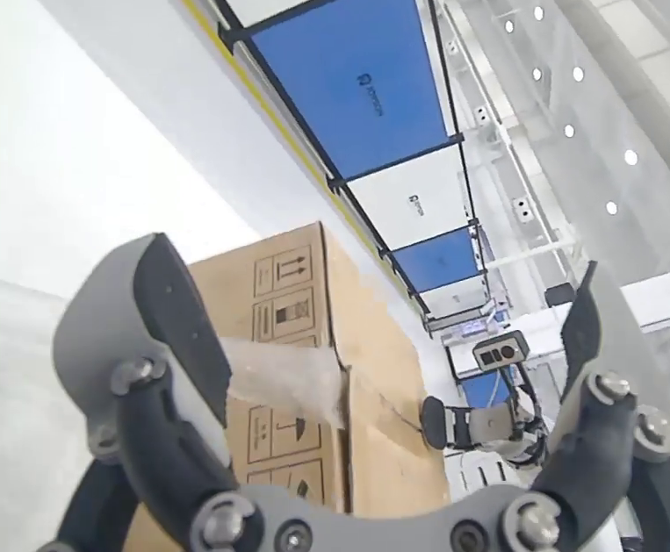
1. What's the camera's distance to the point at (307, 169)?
Around 2.88 meters.
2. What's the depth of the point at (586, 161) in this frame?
Around 6.14 meters.
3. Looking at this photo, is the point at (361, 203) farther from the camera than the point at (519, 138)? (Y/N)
N.
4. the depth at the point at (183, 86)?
Around 1.75 meters.
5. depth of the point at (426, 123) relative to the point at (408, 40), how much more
Around 0.52 meters.
